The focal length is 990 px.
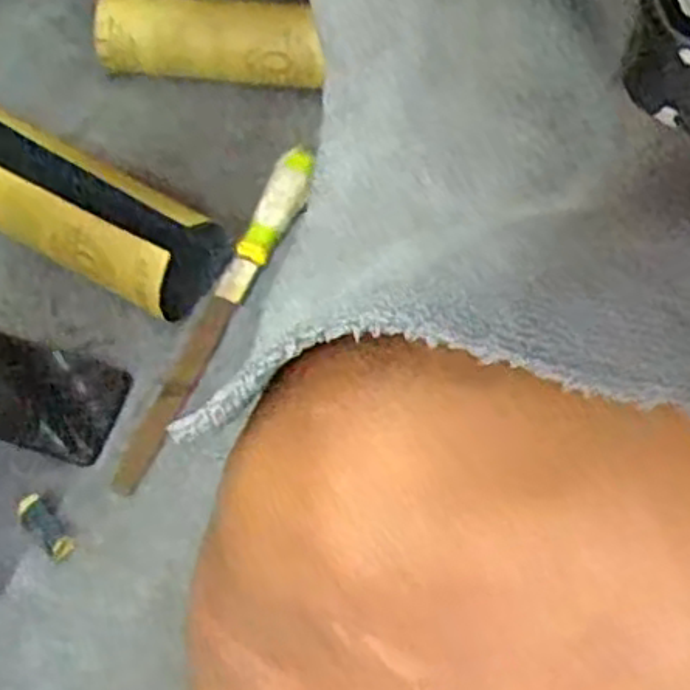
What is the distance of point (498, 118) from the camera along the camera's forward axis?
0.972 ft

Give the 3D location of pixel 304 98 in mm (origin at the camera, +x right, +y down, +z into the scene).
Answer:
(-34, -205, 833)

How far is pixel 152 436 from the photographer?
67.9 cm

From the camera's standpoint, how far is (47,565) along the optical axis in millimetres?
632

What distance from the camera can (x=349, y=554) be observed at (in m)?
0.17

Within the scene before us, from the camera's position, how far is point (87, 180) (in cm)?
71.3

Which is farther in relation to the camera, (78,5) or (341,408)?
(78,5)

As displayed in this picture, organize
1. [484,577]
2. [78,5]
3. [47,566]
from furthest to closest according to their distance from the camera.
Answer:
[78,5] → [47,566] → [484,577]

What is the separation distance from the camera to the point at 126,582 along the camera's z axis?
0.62m

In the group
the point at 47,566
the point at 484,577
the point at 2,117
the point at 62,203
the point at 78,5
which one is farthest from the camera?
the point at 78,5

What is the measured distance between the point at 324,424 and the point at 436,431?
0.066 ft

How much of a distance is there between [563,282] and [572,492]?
4.0 cm

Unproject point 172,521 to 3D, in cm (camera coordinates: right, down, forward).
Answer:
(-11.2, 11.5, 64.0)

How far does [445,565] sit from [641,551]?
32 millimetres

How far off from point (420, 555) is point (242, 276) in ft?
1.95

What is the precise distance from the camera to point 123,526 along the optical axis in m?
0.65

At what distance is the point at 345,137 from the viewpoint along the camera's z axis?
1.066ft

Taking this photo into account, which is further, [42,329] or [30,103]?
[30,103]

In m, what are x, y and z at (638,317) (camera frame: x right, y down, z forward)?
(0.051, -0.005, 0.178)

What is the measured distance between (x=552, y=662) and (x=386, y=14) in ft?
0.75

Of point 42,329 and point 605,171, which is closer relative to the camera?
point 605,171

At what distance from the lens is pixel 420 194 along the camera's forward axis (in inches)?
11.87

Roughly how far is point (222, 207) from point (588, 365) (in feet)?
2.19
